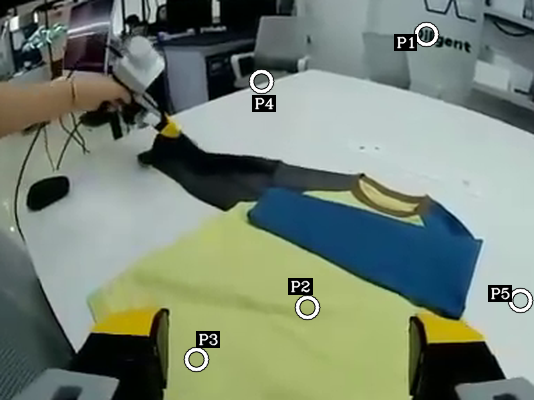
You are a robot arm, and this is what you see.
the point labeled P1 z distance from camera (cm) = 199
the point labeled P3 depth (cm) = 24
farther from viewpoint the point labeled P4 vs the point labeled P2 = point labeled P4
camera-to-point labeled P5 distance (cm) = 25
